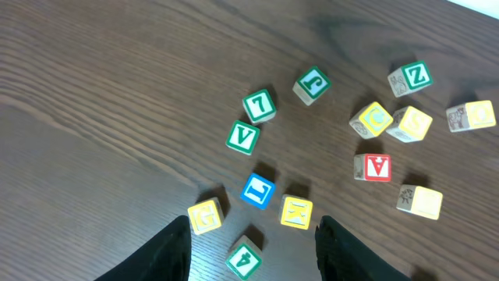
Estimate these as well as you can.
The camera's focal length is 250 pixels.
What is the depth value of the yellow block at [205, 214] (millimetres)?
271mm
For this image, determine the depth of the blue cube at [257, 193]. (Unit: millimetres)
273mm
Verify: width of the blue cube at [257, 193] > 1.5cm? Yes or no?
yes
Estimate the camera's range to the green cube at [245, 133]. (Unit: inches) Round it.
11in
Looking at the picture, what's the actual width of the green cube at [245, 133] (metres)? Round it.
0.03m
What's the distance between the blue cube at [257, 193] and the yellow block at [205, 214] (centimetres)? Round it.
6cm
